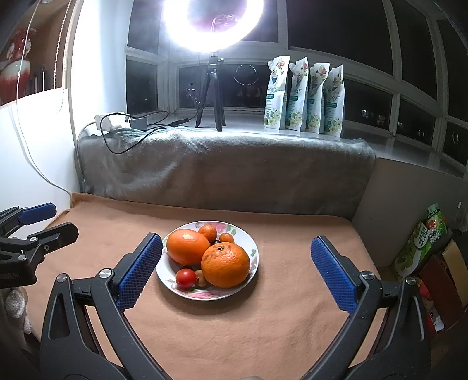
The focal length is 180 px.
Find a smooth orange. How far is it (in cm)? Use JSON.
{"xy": [225, 262], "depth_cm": 22.7}
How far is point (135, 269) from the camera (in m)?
0.072
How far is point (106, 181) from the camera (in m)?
0.435
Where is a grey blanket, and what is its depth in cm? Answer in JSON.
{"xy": [181, 167], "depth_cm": 37.0}
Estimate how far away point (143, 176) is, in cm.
39.3
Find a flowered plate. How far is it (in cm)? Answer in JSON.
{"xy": [166, 268], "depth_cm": 26.4}
